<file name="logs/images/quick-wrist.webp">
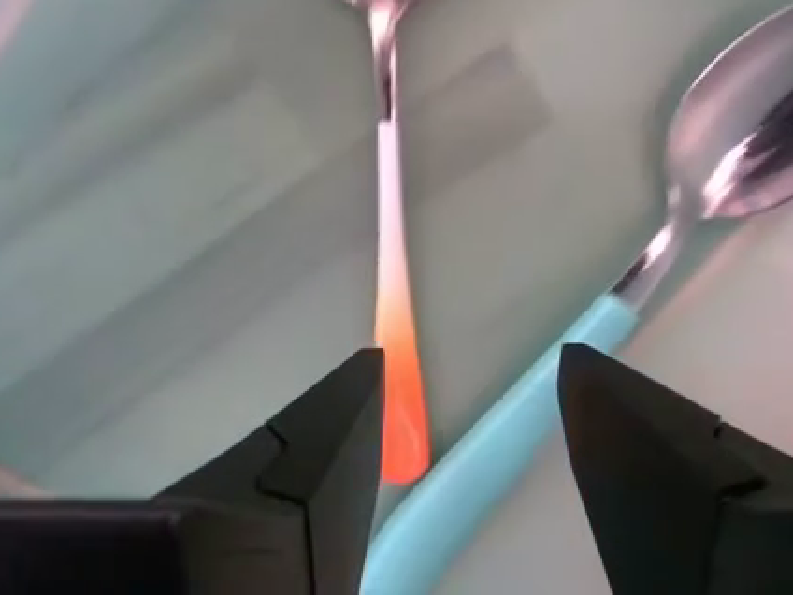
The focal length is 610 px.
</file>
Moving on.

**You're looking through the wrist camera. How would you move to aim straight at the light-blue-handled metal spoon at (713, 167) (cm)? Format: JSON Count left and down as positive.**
{"left_cm": -5.8, "down_cm": -2.9}

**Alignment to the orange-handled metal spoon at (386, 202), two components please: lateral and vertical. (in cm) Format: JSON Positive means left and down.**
{"left_cm": 1.8, "down_cm": -1.8}

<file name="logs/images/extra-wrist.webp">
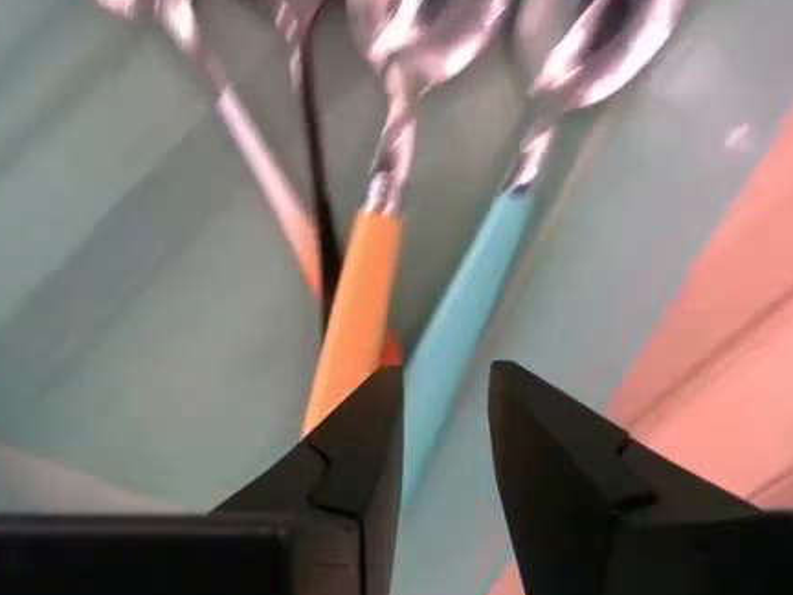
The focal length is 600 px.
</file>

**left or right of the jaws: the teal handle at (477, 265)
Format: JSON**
{"value": "right"}

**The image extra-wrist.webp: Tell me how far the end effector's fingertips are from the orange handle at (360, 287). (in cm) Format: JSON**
{"value_cm": 6.3}

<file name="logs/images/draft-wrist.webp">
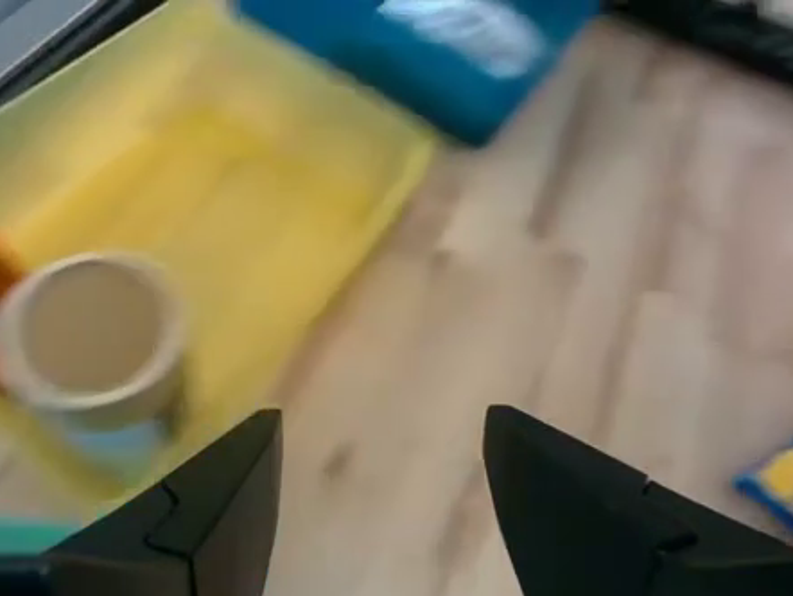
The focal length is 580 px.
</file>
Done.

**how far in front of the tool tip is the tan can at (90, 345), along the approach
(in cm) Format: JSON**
{"value_cm": 7.9}

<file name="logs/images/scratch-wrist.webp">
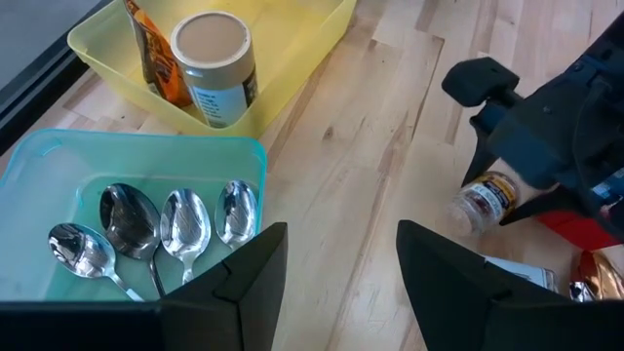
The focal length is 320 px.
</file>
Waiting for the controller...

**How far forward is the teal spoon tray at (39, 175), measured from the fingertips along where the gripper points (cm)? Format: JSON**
{"value_cm": 14.0}

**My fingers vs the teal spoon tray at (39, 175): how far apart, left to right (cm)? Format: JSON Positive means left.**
{"left_cm": 23.3}

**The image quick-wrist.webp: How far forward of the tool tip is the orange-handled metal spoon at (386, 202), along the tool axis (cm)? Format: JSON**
{"value_cm": 4.9}

